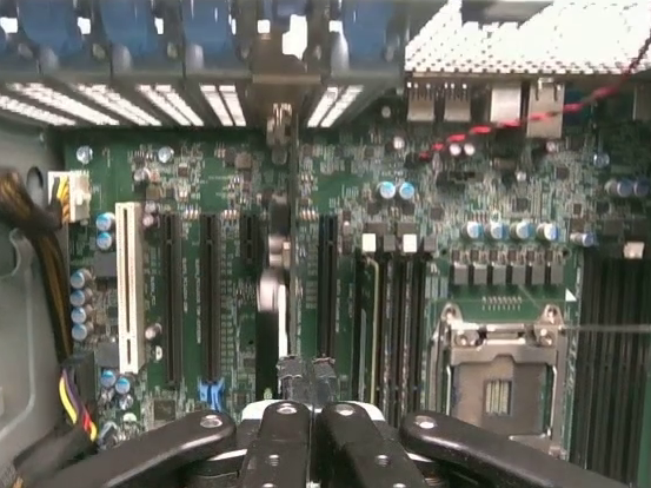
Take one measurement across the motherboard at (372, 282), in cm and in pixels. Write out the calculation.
True size: about 31.1 cm
Endpoints: (71, 269), (646, 295)
Size in the image = sqrt((646 - 71)^2 + (295 - 269)^2) = 576 px
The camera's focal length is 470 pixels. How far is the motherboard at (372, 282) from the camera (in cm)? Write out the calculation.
Depth = focal length * true size / size in the image = 470 * 31.1 / 576 = 25.4 cm
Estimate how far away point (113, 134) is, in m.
0.237
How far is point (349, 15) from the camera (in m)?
0.116
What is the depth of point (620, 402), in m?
0.254
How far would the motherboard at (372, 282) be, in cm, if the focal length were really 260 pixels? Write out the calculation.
Depth = focal length * true size / size in the image = 260 * 31.1 / 576 = 14.0 cm
